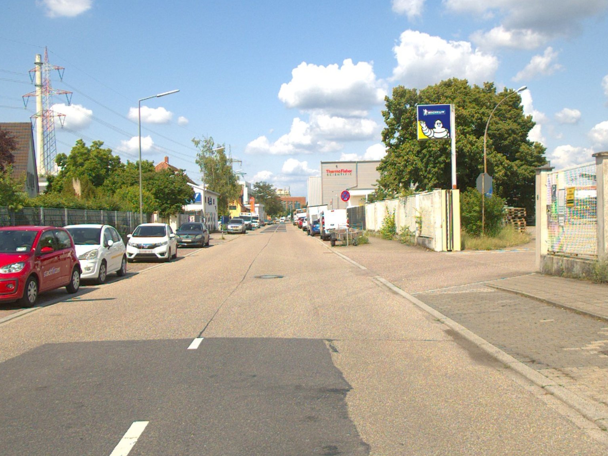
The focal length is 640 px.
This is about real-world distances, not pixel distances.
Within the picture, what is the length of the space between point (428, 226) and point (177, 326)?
2110cm

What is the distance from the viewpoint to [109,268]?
17.5 m

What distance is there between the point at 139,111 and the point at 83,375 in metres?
33.3

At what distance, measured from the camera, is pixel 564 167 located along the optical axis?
49.0ft

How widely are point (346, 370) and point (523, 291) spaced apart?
6461 millimetres

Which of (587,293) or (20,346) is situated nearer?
(20,346)

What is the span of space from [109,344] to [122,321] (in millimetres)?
1994

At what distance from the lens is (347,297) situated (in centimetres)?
1275

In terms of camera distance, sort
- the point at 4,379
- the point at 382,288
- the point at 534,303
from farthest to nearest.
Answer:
the point at 382,288 > the point at 534,303 > the point at 4,379

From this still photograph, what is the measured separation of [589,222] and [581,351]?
7.00m

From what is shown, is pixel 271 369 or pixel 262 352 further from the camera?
pixel 262 352

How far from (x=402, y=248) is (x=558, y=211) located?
1378 cm

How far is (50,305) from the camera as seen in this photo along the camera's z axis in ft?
41.5

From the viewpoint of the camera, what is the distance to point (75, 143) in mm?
56532

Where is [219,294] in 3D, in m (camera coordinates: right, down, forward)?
(-1.81, 1.34, 13.70)

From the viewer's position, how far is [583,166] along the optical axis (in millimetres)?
13974

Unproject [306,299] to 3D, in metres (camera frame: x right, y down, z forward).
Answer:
(0.05, 1.32, 12.50)

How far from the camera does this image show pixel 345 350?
7711 mm

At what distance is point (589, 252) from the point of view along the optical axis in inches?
542

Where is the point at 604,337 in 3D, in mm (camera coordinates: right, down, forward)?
(3718, 1282, 8008)

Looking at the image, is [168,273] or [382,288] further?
[168,273]

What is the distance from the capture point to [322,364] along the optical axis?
6.90 meters

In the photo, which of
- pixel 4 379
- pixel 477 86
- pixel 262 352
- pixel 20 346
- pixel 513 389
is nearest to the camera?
pixel 513 389
